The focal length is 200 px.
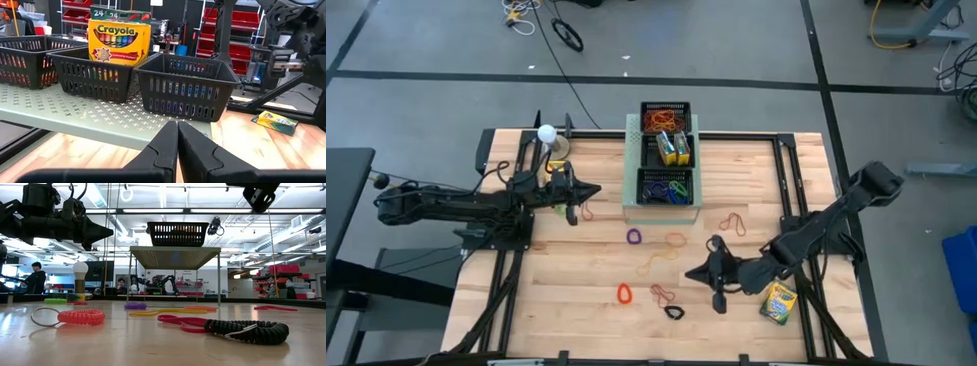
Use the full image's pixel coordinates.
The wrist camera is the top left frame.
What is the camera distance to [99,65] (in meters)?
0.227

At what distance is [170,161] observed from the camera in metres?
0.063

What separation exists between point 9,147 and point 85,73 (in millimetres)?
247

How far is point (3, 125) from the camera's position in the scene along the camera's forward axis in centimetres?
189.6

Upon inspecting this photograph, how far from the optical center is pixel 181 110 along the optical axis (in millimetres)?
224

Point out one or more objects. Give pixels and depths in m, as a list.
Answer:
- Crayola crayon box [118, 40]: 0.272 m

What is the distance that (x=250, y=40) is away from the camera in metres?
3.973

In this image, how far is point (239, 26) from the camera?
13.883 ft

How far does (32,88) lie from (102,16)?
134 mm

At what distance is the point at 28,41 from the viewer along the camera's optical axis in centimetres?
34.7

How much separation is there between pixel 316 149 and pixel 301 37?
0.986 ft

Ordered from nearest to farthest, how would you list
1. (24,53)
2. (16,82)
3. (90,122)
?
(90,122)
(24,53)
(16,82)

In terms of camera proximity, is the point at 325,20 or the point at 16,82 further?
the point at 325,20

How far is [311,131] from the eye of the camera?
60.4cm

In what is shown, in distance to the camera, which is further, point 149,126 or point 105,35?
point 105,35

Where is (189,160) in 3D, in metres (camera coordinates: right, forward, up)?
(0.010, 0.075, -0.026)

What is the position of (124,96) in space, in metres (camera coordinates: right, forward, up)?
(-0.048, 0.245, -0.007)

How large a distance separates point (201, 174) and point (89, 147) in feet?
1.282
